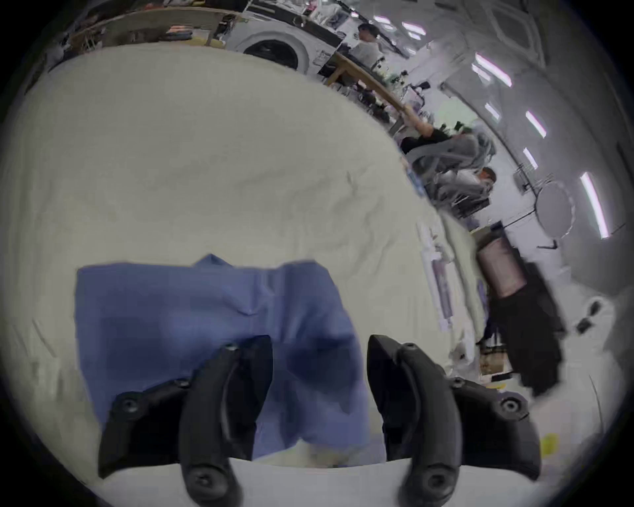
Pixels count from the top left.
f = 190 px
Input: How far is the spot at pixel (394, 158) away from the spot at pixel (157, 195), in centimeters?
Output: About 78.6 cm.
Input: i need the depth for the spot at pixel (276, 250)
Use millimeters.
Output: About 196 mm.
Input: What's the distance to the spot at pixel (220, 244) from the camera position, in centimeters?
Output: About 16.2 cm.
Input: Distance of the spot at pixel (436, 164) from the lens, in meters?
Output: About 1.061 m.
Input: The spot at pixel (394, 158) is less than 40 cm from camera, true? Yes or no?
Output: No.
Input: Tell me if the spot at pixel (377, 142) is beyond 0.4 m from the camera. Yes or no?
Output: Yes.
